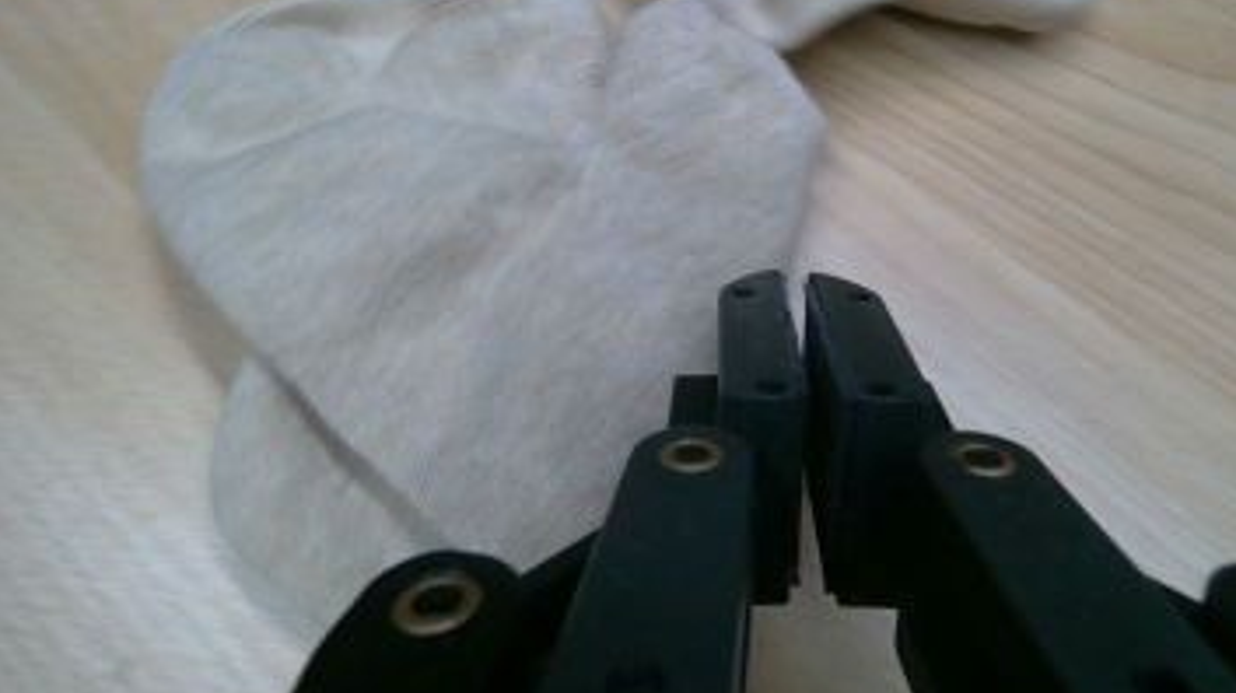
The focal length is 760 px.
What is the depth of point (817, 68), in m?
0.145
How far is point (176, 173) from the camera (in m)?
0.118
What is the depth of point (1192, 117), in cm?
14.8
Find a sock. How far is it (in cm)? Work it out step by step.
Position in the image: (470, 187)
Edge pixels: (232, 320), (806, 195)
Apparent size = √((806 - 232)² + (320 - 195)²) = 587 px
True size ≈ 8.9 cm
Distance = focal length · true size / apparent size = 760 · 8.9 / 587 = 11.5 cm
